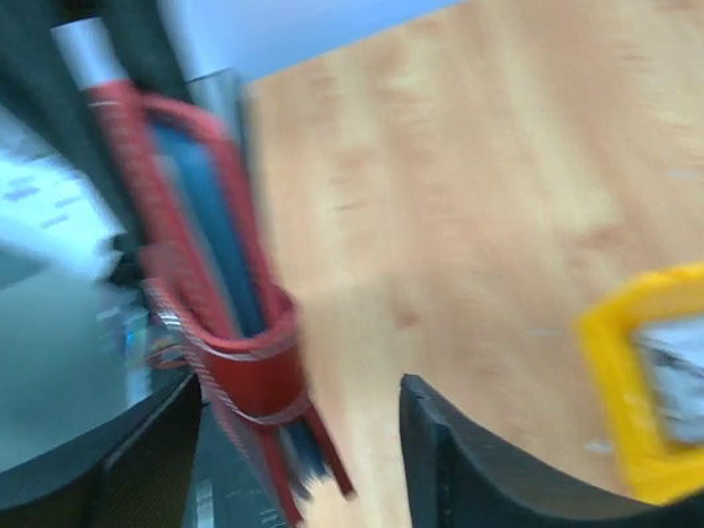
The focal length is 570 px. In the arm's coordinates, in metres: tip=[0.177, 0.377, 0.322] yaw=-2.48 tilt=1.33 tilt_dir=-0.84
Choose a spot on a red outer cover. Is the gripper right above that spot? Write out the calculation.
Red outer cover: at (248, 368)
Going straight down, the gripper lands at: (300, 387)
Error right in the picture: about -0.003 m
Error up in the picture: about -0.004 m
Picture right, in the arm's axes = (cos(yaw), sin(yaw)) = (cos(-2.48), sin(-2.48)) = (-0.789, -0.614)
Picture up, in the arm's axes = (-sin(yaw), cos(yaw)) = (0.614, -0.789)
Move = error right * picture right + error up * picture up = -0.003 * (-0.789, -0.614) + (-0.004) * (0.614, -0.789) = (0.000, 0.005) m
New position = tip + move = (0.177, 0.377) + (0.000, 0.005) = (0.177, 0.382) m
Distance to move = sqrt(0.000^2 + 0.005^2) = 0.005 m
Lined up (within 0.02 m)? 0.005 < 0.02, so yes
